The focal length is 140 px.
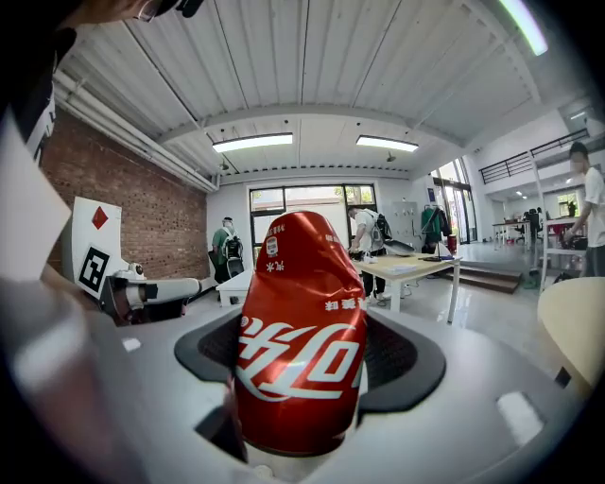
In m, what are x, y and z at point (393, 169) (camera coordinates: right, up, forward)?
(2.490, 1.941, 3.481)

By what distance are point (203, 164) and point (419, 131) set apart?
4110 millimetres

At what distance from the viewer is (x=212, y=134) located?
1734 mm

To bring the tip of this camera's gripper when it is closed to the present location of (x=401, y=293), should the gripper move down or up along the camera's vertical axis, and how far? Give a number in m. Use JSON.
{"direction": "down", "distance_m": 0.843}

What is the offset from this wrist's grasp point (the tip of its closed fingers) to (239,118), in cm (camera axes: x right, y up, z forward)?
(-86.1, 159.2, 131.6)

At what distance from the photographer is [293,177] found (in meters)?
3.37

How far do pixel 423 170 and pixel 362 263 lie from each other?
3577 mm

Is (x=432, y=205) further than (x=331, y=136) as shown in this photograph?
Yes

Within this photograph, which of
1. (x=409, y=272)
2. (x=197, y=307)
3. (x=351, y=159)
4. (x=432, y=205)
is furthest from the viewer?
(x=432, y=205)

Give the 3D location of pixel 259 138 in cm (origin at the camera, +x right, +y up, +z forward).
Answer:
(-64.2, 134.7, 165.7)

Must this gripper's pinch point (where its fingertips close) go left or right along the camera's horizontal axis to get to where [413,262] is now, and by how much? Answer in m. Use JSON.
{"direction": "right", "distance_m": 1.027}

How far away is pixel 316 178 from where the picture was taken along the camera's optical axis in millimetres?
3447

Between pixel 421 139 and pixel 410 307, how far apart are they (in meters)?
3.06

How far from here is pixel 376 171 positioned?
3445 mm

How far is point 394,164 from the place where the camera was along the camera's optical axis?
3.16m

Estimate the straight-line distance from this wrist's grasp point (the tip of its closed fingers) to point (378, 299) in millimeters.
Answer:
2402

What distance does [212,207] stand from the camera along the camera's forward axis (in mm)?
3223

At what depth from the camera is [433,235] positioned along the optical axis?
3.19 meters

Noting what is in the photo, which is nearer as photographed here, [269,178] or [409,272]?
[409,272]

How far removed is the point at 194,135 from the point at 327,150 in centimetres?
238.3

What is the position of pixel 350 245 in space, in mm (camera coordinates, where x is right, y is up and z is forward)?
(1180, -214, 3755)

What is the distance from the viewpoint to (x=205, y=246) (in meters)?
3.03

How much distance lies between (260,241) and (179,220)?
6.322ft

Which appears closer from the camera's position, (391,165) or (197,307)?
(197,307)

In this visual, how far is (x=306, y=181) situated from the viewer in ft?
11.63

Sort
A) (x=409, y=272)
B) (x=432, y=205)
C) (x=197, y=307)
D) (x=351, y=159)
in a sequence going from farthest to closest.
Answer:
(x=432, y=205) > (x=351, y=159) > (x=197, y=307) > (x=409, y=272)

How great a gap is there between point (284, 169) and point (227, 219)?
6.040ft
